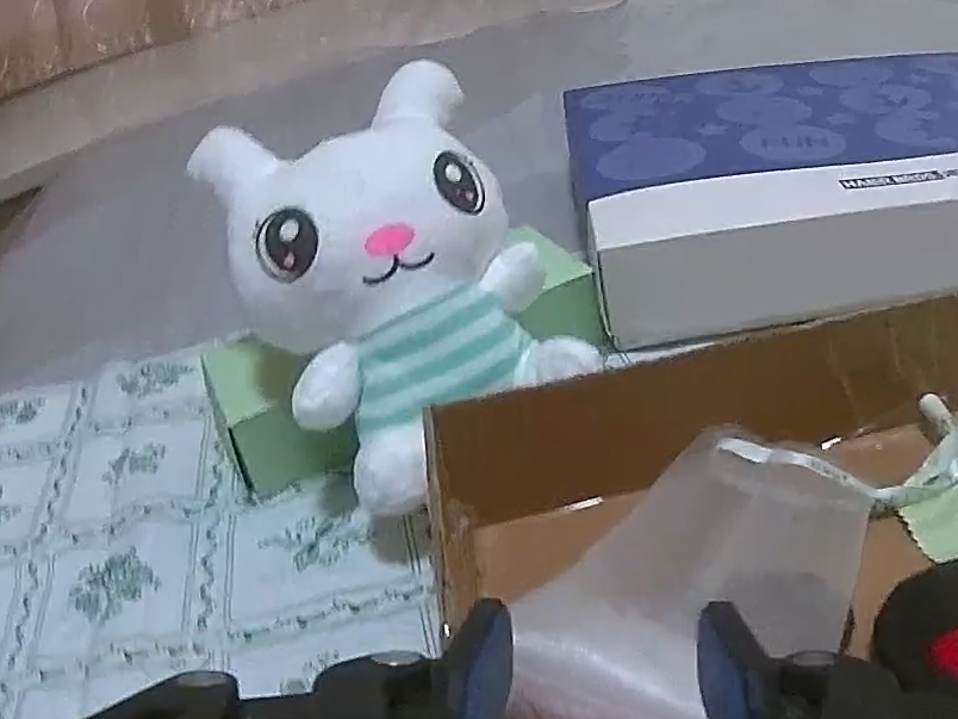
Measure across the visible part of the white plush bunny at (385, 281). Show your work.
Physical span ~ 11.3 cm
Opposite edges: (269, 342), (507, 218)
Apparent span = sqrt((507 - 269)**2 + (342 - 218)**2) = 268 px
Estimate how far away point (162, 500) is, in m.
0.387
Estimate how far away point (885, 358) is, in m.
0.350
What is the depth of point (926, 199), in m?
0.420
